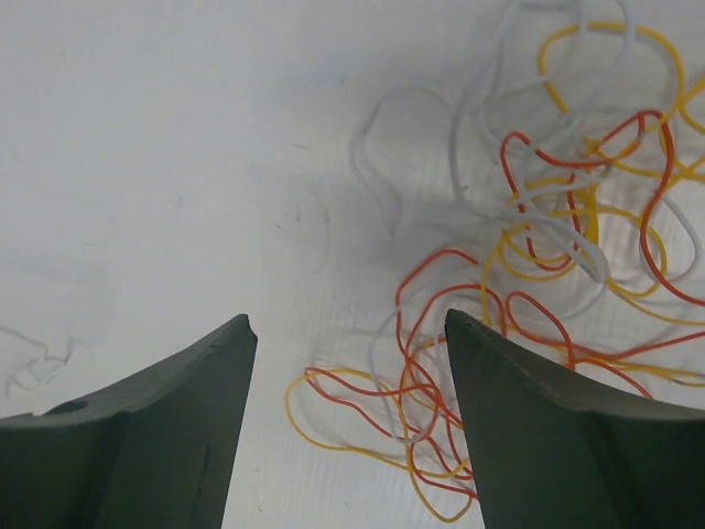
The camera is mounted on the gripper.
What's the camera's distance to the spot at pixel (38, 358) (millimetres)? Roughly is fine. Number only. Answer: 322
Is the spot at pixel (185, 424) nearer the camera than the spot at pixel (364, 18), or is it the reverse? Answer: spot at pixel (185, 424)
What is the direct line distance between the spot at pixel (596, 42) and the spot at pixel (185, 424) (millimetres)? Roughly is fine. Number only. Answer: 192
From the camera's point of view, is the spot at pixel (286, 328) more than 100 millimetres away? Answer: Yes
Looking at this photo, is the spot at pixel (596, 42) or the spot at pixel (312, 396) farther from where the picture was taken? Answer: spot at pixel (312, 396)
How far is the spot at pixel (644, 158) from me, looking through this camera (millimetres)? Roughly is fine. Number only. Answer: 166
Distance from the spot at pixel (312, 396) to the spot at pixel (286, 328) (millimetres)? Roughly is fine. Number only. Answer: 41
